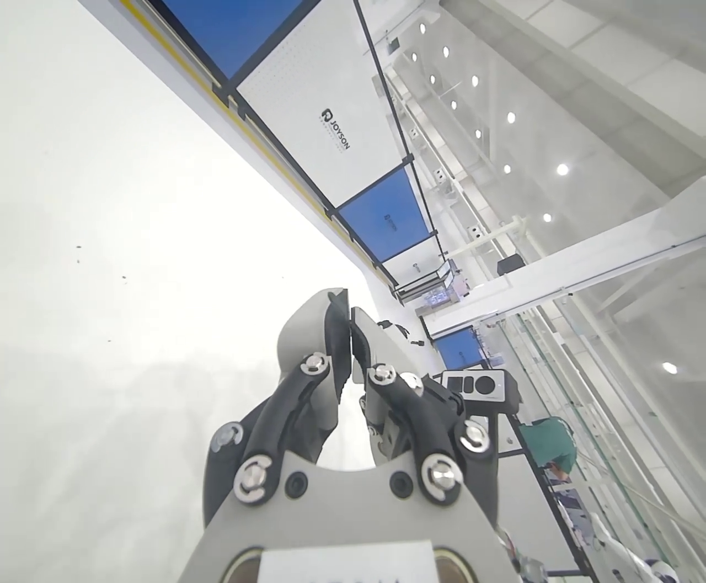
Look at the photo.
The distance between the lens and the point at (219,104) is 155.5 cm.
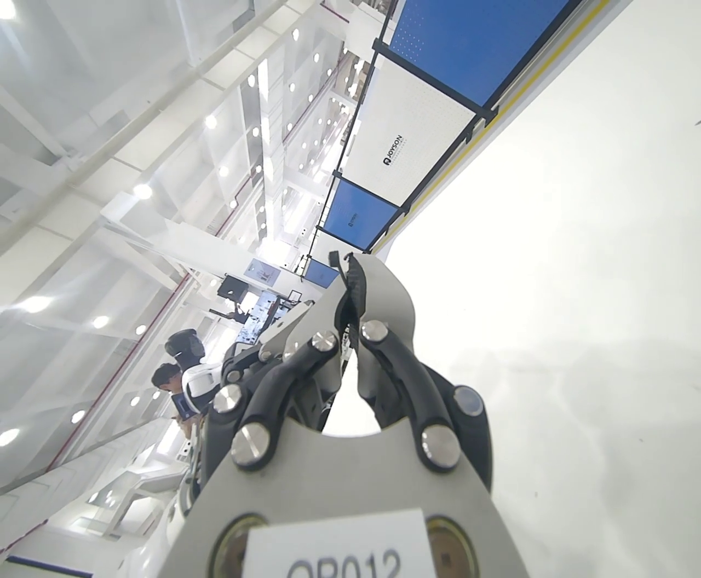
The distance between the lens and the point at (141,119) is 467.0 cm.
